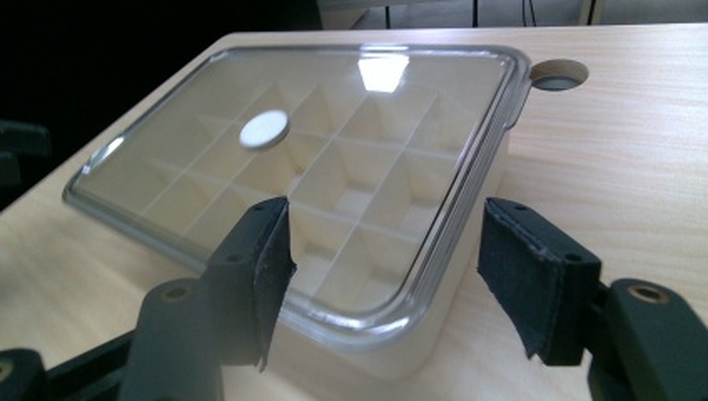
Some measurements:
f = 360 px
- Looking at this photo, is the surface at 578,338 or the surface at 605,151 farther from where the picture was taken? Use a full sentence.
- Of the surface at 578,338 and the surface at 605,151, the one farther from the camera is the surface at 605,151.
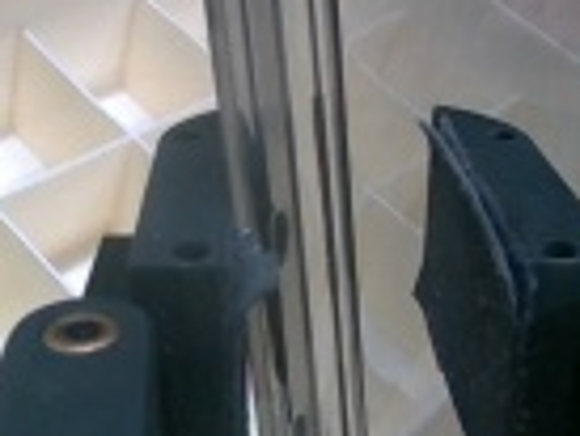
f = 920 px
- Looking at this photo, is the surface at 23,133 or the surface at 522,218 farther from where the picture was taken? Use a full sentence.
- Of the surface at 23,133 and the surface at 522,218, the one farther from the camera is the surface at 23,133.
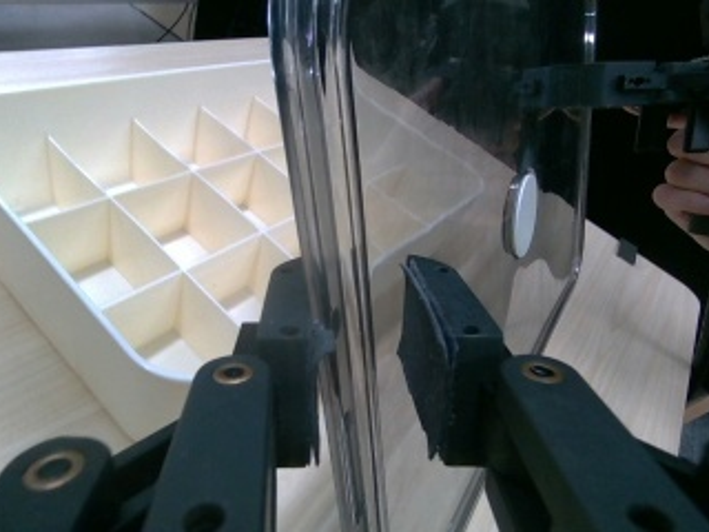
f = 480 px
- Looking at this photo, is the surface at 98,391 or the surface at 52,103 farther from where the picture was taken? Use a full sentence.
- Of the surface at 98,391 and the surface at 52,103, the one farther from the camera is the surface at 52,103.
